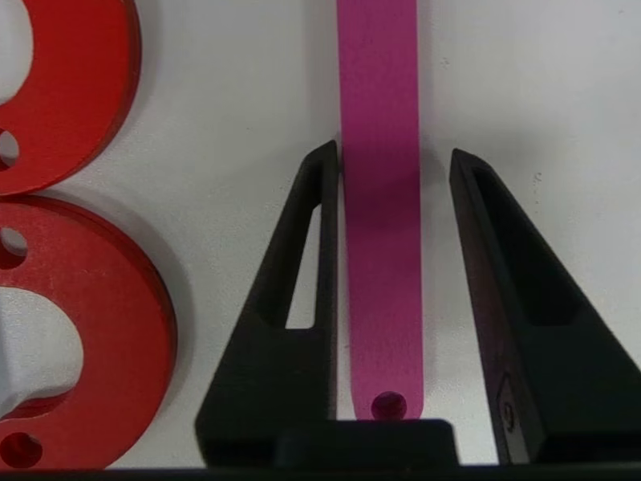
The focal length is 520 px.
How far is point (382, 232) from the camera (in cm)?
12.3
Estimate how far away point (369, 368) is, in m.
0.13
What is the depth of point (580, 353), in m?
0.07
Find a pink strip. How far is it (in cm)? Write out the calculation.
Position in the image: (378, 18)
Opposite edges: (343, 162), (419, 159)
Size in the image = sqrt((419 - 343)**2 + (162 - 159)**2) = 76 px
True size ~ 1.8 cm
Distance = focal length * true size / size in the image = 520 * 1.8 / 76 = 12.3 cm
